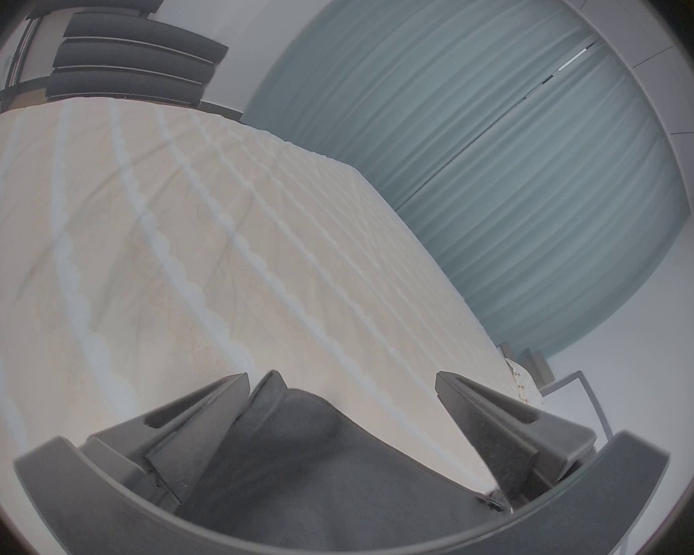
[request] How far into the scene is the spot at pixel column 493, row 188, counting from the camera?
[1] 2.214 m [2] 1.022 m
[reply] 2
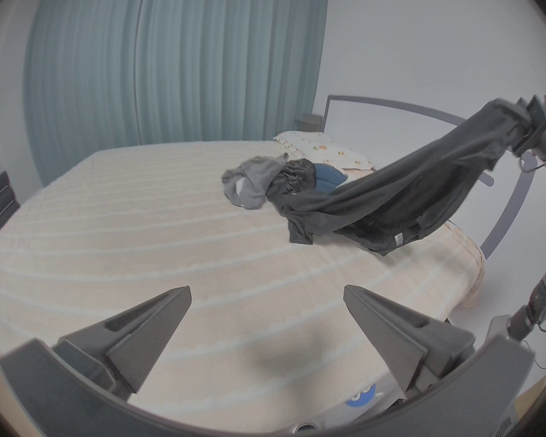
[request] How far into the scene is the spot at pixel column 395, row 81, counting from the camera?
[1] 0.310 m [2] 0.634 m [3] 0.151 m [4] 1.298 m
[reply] 2
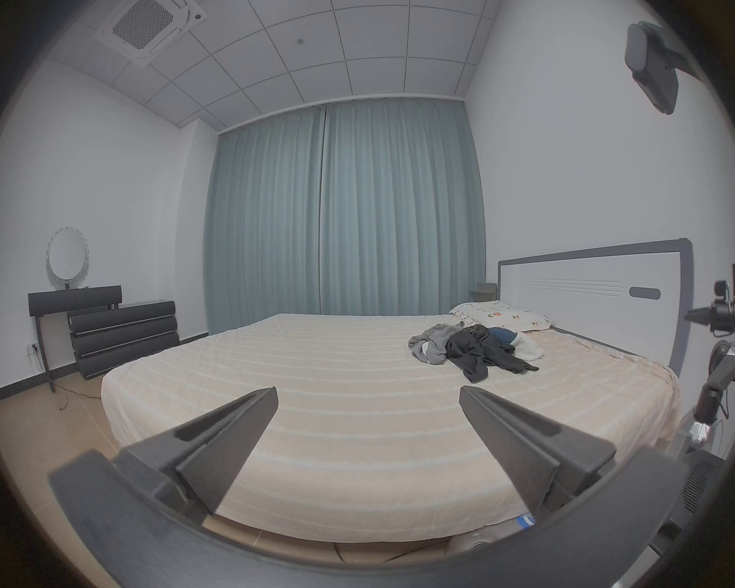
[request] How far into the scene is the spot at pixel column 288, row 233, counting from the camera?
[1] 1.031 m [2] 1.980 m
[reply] 2
